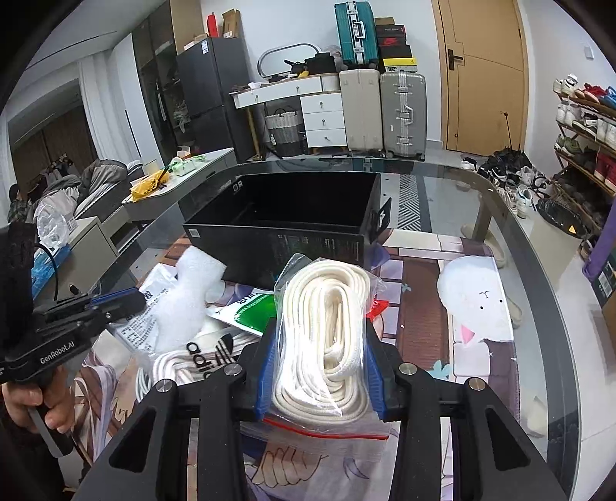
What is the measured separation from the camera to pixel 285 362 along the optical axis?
0.326ft

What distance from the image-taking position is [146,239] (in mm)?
395

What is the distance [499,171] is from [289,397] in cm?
192.7

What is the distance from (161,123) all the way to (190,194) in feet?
8.74

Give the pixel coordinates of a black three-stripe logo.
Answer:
[227,343]

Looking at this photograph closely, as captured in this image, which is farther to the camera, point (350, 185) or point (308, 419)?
point (350, 185)

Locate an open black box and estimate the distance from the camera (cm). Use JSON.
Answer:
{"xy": [293, 216], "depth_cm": 30.0}

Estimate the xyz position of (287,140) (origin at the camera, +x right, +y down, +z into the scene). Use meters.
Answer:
(-0.297, -1.155, 1.923)

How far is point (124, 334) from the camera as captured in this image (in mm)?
126

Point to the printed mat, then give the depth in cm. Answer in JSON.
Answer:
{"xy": [420, 308], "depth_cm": 19.0}

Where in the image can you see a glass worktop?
(511, 219)

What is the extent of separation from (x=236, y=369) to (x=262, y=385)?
0.01 m

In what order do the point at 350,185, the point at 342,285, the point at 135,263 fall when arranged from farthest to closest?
1. the point at 135,263
2. the point at 350,185
3. the point at 342,285

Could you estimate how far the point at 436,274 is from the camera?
8.53 inches

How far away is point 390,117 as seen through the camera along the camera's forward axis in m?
1.47

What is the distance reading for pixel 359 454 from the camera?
0.11m

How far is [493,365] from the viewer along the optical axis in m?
0.14

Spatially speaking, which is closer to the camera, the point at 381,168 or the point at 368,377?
the point at 368,377

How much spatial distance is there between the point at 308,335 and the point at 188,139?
2889mm

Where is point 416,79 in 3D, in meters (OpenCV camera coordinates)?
(0.691, -1.328, 1.180)

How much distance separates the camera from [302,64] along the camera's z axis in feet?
4.81
